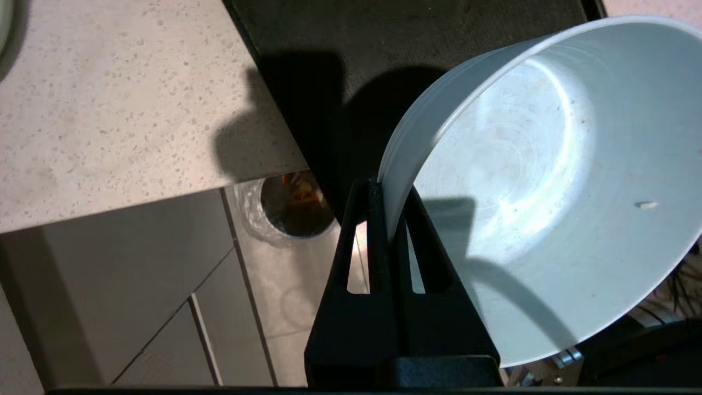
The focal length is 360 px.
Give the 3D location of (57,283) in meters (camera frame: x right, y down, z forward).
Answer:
(-0.330, 0.087, 0.399)

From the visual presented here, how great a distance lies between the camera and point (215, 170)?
279 millimetres

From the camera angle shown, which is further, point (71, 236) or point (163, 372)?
point (163, 372)

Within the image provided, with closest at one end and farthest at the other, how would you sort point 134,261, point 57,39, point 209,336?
1. point 57,39
2. point 134,261
3. point 209,336

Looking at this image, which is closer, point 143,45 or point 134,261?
point 143,45

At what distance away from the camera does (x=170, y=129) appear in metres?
0.271

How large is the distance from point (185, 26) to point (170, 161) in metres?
0.100

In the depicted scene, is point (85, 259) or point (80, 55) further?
point (85, 259)

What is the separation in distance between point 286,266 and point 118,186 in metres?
0.887

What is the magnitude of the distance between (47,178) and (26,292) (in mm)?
171

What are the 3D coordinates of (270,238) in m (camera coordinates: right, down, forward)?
(-0.187, 0.078, 0.829)

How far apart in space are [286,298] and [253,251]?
18.9 centimetres

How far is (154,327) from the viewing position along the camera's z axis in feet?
1.841

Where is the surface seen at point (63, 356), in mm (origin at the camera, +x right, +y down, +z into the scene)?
(-313, 164, 388)

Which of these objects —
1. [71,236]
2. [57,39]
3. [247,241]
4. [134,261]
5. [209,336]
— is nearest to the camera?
[57,39]

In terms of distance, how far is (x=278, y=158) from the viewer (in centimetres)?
28.1

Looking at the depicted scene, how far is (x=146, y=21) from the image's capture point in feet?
0.845

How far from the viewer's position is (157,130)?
270mm

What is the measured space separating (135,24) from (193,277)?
1.877 ft

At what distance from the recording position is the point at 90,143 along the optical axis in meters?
0.268

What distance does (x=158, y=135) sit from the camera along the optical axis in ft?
0.889

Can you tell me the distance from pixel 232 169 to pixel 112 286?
340 millimetres

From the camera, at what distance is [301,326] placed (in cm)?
117.8
